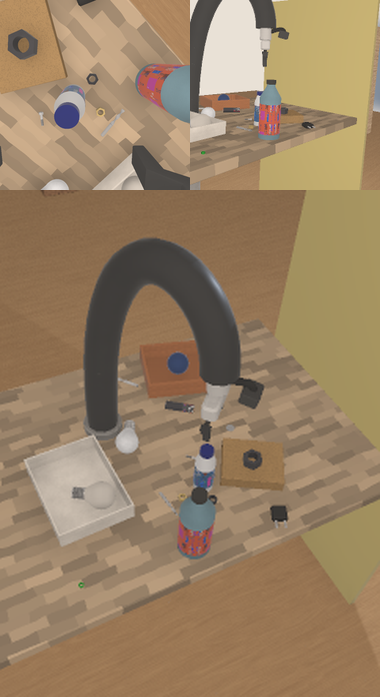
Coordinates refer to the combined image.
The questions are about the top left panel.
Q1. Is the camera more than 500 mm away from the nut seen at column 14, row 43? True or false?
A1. false

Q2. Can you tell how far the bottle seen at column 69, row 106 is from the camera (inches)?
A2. roughly 7.7 in

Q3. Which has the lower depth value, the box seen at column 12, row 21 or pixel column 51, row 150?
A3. the box seen at column 12, row 21

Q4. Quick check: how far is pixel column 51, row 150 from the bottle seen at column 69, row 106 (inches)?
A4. roughly 7.3 in

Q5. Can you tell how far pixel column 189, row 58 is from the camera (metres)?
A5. roughly 1.067 m

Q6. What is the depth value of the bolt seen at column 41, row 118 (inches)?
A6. roughly 12.5 in

